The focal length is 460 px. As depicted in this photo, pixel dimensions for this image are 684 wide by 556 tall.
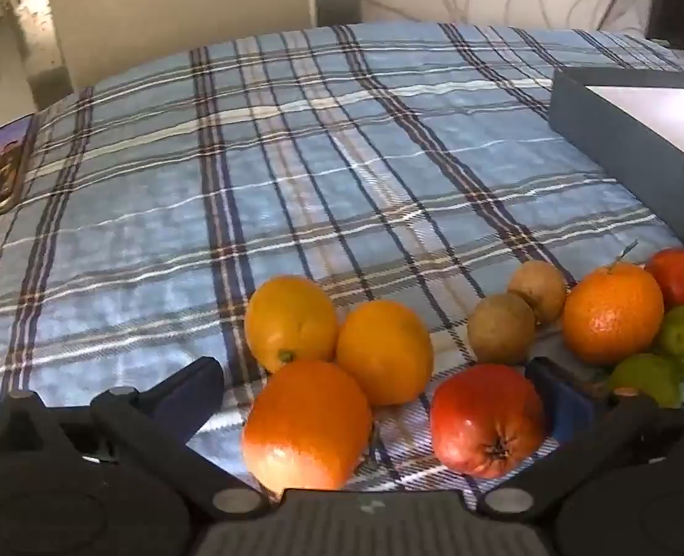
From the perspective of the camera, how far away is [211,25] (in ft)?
1.397

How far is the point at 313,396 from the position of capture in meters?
0.115

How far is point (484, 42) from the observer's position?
382mm

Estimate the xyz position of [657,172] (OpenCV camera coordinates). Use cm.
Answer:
(16.1, -5.3, 19.2)

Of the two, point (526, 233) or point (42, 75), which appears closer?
point (526, 233)

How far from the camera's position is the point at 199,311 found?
17.9 cm

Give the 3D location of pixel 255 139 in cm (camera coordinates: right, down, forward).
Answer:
(-5.4, -8.5, 27.5)

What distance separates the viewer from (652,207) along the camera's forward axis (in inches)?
8.02

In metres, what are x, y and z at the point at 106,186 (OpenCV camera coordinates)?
(-0.144, -0.053, 0.251)

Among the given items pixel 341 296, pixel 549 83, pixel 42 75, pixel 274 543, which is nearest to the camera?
pixel 274 543

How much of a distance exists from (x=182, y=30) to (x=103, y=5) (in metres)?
0.096

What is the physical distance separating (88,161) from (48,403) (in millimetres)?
190

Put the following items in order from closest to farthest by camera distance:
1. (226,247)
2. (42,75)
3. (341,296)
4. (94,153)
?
(341,296) → (226,247) → (94,153) → (42,75)

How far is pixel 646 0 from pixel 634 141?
615mm

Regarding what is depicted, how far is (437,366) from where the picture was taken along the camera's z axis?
15.5 cm

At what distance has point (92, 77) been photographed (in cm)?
42.4

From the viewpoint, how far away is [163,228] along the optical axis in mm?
217

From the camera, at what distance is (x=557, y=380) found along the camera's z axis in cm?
11.2

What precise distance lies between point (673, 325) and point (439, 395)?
9.1 centimetres

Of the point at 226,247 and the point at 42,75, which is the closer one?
the point at 226,247

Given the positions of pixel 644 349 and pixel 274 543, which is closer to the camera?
pixel 274 543

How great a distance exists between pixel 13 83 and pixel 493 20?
0.615m

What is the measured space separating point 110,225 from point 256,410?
0.159m
